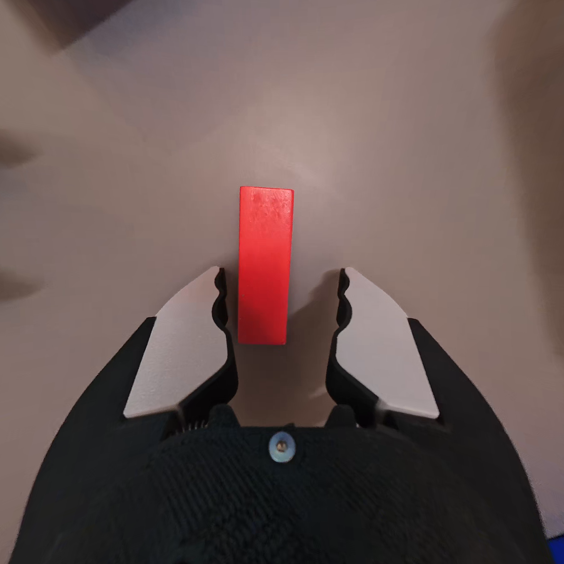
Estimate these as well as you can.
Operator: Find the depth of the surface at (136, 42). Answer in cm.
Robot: 12.2 cm.
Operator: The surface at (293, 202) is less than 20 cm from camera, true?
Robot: Yes.
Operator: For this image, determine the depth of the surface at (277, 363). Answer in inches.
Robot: 6.5 in.
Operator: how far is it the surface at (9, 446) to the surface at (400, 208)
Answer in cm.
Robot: 30.9 cm.
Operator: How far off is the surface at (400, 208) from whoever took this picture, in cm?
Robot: 14.6 cm.
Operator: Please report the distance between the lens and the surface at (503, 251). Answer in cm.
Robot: 15.5 cm.
